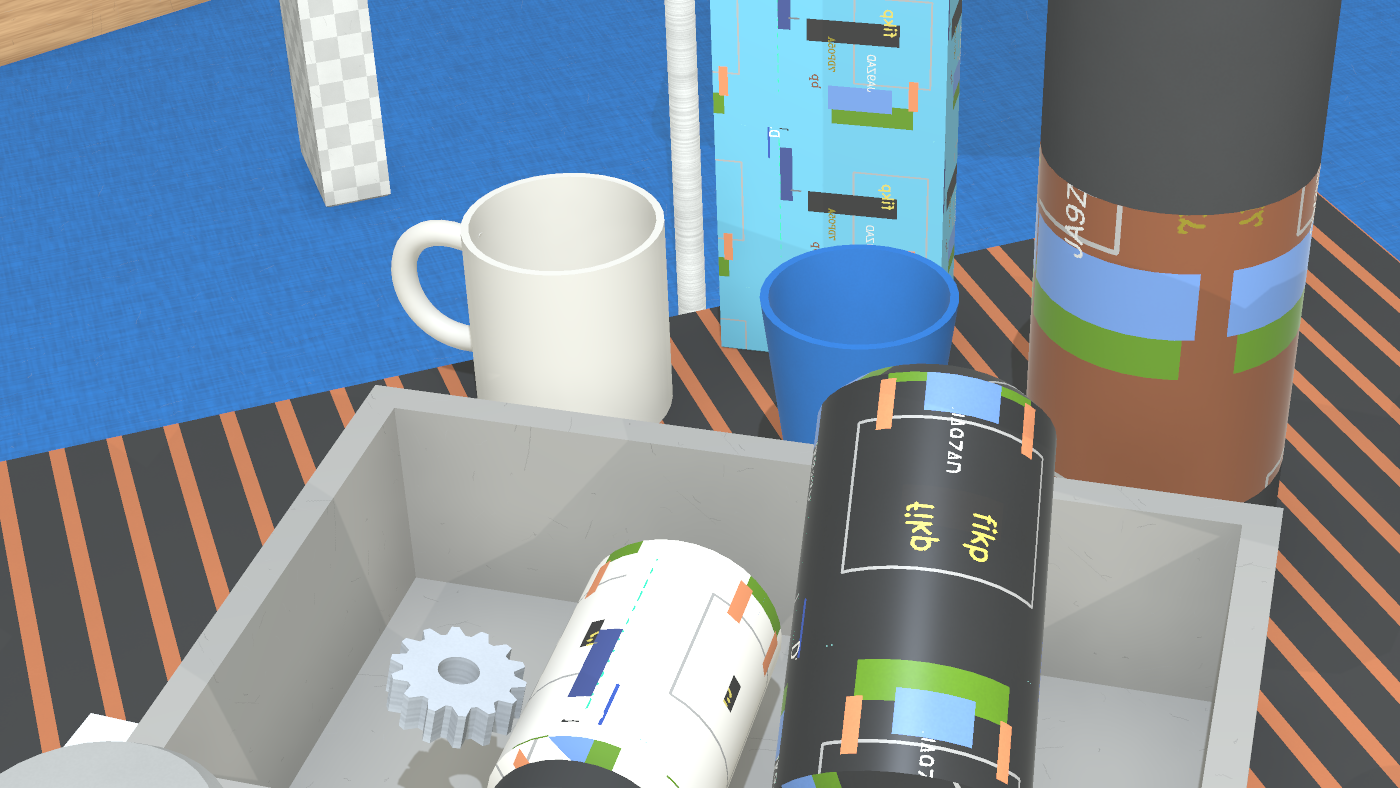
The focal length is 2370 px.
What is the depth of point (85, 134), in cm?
281.2
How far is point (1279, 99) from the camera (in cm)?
70.3
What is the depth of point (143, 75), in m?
2.94
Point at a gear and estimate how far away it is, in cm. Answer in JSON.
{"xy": [455, 687], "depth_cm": 68.3}
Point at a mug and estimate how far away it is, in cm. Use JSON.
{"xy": [556, 316], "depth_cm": 85.9}
